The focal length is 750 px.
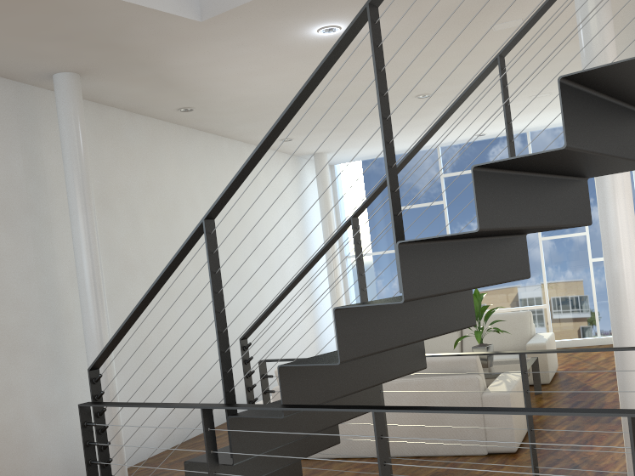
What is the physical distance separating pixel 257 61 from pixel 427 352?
3409mm

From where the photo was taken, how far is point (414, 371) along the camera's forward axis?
9.83ft

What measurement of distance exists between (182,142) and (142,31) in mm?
2220

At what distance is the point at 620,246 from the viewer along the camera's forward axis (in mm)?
3246

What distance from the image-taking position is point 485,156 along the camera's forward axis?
28.1 ft

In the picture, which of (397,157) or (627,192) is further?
(397,157)

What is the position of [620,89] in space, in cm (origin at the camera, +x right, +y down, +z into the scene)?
(81, -39, 202)

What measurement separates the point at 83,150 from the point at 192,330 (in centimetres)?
191

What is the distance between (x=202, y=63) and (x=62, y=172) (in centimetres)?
110

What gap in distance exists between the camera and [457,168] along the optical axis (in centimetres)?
867

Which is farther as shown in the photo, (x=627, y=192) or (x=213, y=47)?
(x=213, y=47)

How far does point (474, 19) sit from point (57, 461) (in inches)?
135

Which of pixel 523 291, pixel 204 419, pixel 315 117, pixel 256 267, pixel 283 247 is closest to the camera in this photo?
pixel 204 419

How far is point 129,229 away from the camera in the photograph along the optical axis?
205 inches

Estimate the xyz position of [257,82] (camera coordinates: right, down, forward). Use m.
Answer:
(-0.39, -1.02, 5.02)

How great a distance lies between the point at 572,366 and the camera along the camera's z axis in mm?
6797

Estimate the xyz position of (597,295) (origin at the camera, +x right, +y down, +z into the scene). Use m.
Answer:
(3.03, 0.62, 8.11)

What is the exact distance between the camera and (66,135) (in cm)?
432

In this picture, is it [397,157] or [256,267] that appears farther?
[397,157]

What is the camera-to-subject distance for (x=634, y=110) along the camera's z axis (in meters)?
2.32

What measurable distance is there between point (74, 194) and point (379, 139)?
4.07 m

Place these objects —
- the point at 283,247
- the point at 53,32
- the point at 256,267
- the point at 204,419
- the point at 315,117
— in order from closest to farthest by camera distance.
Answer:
1. the point at 204,419
2. the point at 53,32
3. the point at 315,117
4. the point at 256,267
5. the point at 283,247

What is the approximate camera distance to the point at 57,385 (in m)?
4.35
